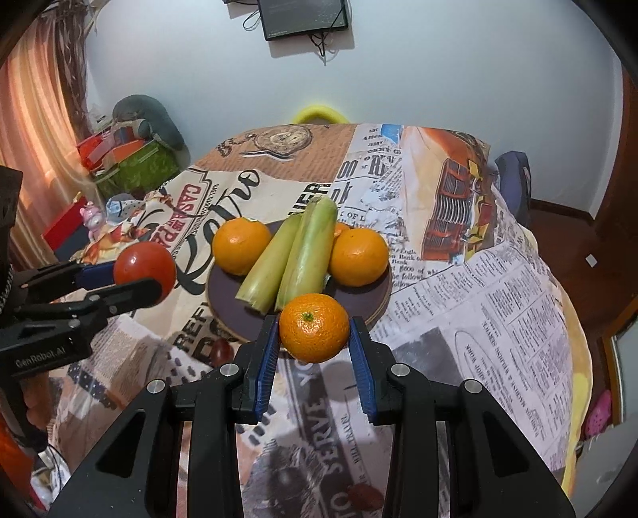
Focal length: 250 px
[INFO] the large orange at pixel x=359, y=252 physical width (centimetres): 5.4
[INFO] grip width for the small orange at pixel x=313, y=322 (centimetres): 3.1
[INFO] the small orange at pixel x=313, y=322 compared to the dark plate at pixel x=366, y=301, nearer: small orange
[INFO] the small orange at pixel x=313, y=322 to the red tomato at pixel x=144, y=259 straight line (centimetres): 12.1
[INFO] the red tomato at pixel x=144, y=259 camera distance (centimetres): 13.8
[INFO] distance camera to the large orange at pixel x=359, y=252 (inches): 8.8
